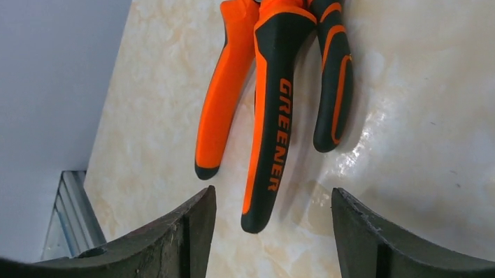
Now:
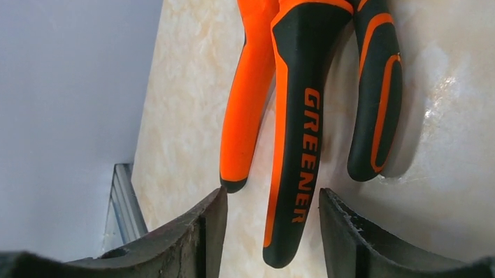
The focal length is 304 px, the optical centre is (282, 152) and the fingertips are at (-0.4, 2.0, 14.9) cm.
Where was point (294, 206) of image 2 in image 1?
[270, 175]
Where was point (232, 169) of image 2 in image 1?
[208, 157]
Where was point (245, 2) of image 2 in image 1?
[228, 10]
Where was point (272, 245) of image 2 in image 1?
[250, 211]
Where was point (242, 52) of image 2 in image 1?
[223, 52]
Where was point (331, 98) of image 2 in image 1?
[298, 90]
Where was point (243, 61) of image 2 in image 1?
[223, 59]
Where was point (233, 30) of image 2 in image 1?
[206, 36]
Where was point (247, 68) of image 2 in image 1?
[227, 65]
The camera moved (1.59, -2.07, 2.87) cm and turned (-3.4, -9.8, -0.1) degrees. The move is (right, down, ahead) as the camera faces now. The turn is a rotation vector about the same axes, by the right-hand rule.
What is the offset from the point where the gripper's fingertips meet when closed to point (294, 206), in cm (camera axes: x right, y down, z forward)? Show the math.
Same point in image 1: (270, 175)
Lens distortion: small
With the camera's turn undone = (270, 175) rotated by (3.4, 9.8, 0.1) degrees = (322, 157)
Shift in y = 157 - 206 = -49 px
Pixels from centre = 157 - 152 = 5 px
Depth = (focal length * move down - pixels from centre * move ahead) / shift = (304 * (-2.07) - 5 * 2.87) / (-49) = (-629.28 - 14.35) / (-49) = -643.63 / (-49) = 13.1 cm
Right of the camera = (x - centre x) * depth / focal length = (294 - 282) * 13.1 / 304 = 0.5 cm
Down from the camera = (y - centre y) * depth / focal length = (206 - 152) * 13.1 / 304 = 2.3 cm
Offset = (right, down, depth) - fingertips = (0.5, 2.3, 13.1) - (-0.4, 2.0, 14.9) = (0.9, 0.3, -1.8) cm
Would closing now pinch that exact spot? maybe
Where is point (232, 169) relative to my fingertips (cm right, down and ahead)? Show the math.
Same point in image 1: (208, 157)
Lens distortion: small
With the camera's turn undone = (208, 157) rotated by (3.4, 9.8, 0.1) degrees = (261, 139)
Shift in y = 139 - 169 = -30 px
Pixels from centre = 139 - 152 = -13 px
Depth = (focal length * move down - pixels from centre * move ahead) / shift = (304 * (-2.07) - (-13) * 2.87) / (-30) = (-629.28 - (-37.31)) / (-30) = -591.97 / (-30) = 19.7 cm
Right of the camera = (x - centre x) * depth / focal length = (232 - 282) * 19.7 / 304 = -3.2 cm
Down from the camera = (y - centre y) * depth / focal length = (169 - 152) * 19.7 / 304 = 1.1 cm
Offset = (right, down, depth) - fingertips = (-3.2, 1.1, 19.7) - (-0.4, 2.0, 14.9) = (-2.8, -0.9, 4.8) cm
Would closing now pinch that exact spot? no
